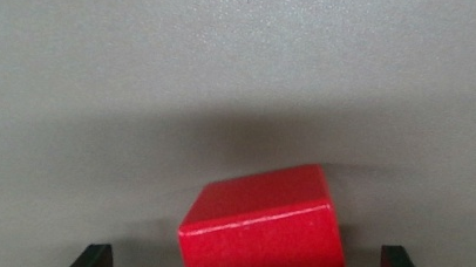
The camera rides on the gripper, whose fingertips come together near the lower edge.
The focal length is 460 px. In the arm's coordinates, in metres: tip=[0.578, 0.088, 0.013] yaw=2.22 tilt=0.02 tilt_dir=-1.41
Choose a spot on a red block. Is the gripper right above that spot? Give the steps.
Red block: pixel (258, 234)
Spot straight below the gripper: (248, 256)
Error right in the picture ≈ 0.006 m
Error up in the picture ≈ 0.018 m
Picture right, in the arm's axes = (cos(yaw), sin(yaw)) = (cos(2.22), sin(2.22)) = (-0.605, 0.797)
Picture up, in the arm's axes = (-sin(yaw), cos(yaw)) = (-0.797, -0.605)
Move = error right × picture right + error up × picture up = 0.006 × (-0.605, 0.797) + 0.018 × (-0.797, -0.605) = (-0.018, -0.006) m
Goal = tip + move = (0.578, 0.088) + (-0.018, -0.006) = (0.560, 0.082) m
Distance to move = √((-0.018)² + (-0.006)²) = 0.019 m
Lined up (within 0.02 m)? 0.019 < 0.02, so yes
